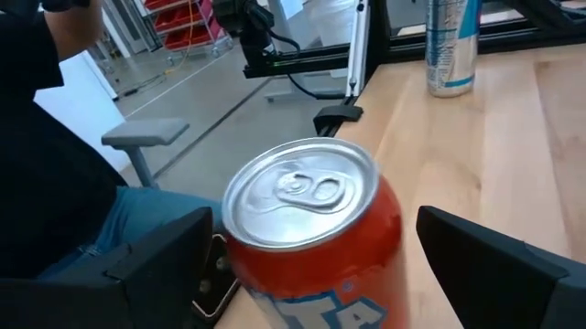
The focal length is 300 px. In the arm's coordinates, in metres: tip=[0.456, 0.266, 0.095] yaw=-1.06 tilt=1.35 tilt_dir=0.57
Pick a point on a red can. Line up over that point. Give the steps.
Red can: at (312, 214)
Where the gripper would land: (318, 216)
Error right in the picture ≈ 0.001 m
Error up in the picture ≈ -0.015 m
Picture right, in the arm's axes = (cos(yaw), sin(yaw)) = (cos(-1.06), sin(-1.06)) = (0.489, -0.872)
Picture up, in the arm's axes = (-sin(yaw), cos(yaw)) = (0.872, 0.489)
Move = error right * picture right + error up * picture up = 0.001 * (0.489, -0.872) + (-0.015) * (0.872, 0.489) = (-0.013, -0.008) m
Target = tip + move = (0.456, 0.266) + (-0.013, -0.008) = (0.443, 0.258) m
Length of the move = sqrt((-0.013)^2 + (-0.008)^2) = 0.015 m
Lined up before the move (within 0.02 m)? 0.015 < 0.02, so yes
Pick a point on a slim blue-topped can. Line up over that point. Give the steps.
Slim blue-topped can: at (452, 26)
Where the gripper would land: (318, 216)
Error right in the picture ≈ 0.156 m
Error up in the picture ≈ 0.250 m
Picture right, in the arm's axes = (cos(yaw), sin(yaw)) = (cos(-1.06), sin(-1.06)) = (0.489, -0.872)
Picture up, in the arm's axes = (-sin(yaw), cos(yaw)) = (0.872, 0.489)
Move = error right * picture right + error up * picture up = 0.156 * (0.489, -0.872) + 0.250 * (0.872, 0.489) = (0.294, -0.014) m
Target = tip + move = (0.456, 0.266) + (0.294, -0.014) = (0.750, 0.252) m
Length of the move = sqrt(0.294^2 + (-0.014)^2) = 0.294 m
Lined up before the move (within 0.02 m)? 0.294 >= 0.02, so no
